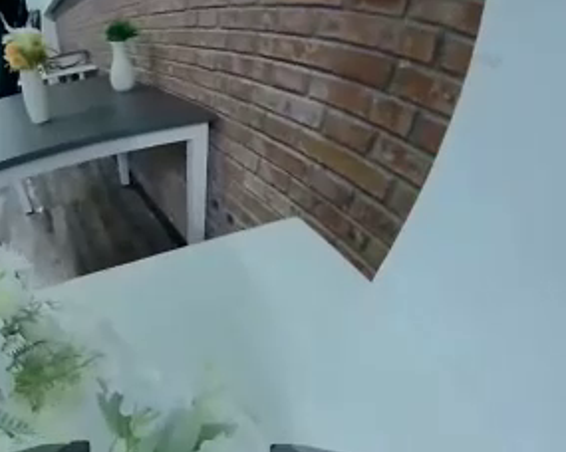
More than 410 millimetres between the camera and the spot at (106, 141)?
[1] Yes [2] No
[1]
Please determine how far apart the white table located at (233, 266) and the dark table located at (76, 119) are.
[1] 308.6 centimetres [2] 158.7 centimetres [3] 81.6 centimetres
[3]
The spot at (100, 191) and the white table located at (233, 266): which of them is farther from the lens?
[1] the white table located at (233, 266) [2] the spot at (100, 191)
[2]
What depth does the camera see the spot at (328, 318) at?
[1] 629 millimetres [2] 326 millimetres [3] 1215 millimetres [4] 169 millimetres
[2]
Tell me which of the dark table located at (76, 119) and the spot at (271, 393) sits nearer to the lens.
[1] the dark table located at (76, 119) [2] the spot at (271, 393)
[2]
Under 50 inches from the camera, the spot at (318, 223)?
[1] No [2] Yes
[2]
